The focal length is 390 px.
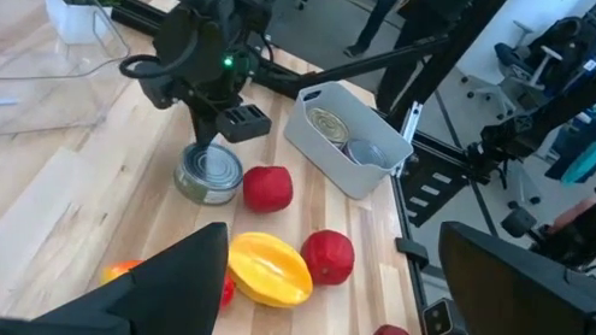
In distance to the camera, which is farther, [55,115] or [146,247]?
[55,115]

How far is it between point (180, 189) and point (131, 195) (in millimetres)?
58

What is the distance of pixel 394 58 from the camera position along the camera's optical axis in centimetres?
71.0

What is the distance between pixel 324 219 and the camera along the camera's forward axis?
22.55 inches

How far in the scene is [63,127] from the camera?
1.570 feet

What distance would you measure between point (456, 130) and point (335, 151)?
2.879 m

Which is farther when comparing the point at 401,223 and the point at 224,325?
the point at 401,223

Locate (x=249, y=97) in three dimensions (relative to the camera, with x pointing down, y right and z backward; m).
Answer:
(-0.127, -0.086, -0.706)

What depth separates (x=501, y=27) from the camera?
376.2cm

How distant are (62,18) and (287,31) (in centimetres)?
263.0

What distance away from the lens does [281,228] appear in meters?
0.524

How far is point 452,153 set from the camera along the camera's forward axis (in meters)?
0.880

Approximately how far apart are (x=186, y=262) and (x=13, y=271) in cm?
35.8

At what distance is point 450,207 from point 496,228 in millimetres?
362

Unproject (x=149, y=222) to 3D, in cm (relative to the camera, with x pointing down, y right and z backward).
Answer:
(6.2, -16.7, -44.1)

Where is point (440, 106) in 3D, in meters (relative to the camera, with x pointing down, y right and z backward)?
(-0.536, 1.255, -3.428)

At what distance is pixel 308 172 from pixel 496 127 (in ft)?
1.517

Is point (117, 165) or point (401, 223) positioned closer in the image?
point (117, 165)

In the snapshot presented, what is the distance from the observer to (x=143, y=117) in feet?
1.814

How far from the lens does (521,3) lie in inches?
141.92

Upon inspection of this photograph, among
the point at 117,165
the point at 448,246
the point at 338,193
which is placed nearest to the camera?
the point at 448,246

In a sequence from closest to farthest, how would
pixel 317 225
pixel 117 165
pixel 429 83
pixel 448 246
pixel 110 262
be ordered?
pixel 448 246, pixel 110 262, pixel 117 165, pixel 317 225, pixel 429 83

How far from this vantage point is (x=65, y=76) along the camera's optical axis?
540 mm
